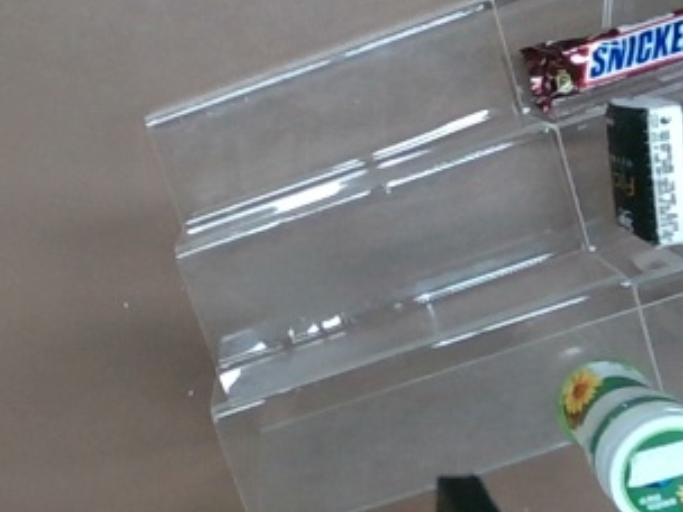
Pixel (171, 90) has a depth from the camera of 22.4 in.
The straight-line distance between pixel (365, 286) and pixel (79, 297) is 7.6 in.
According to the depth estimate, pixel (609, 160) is 21.2 in from the camera.
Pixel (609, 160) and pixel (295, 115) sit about 7.6 in from each other.
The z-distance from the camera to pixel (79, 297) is 23.5 in.
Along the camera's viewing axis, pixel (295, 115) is 22.6 in out.
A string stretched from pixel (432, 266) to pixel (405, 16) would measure 6.5 in.
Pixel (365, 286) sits 23.8 in from the camera.
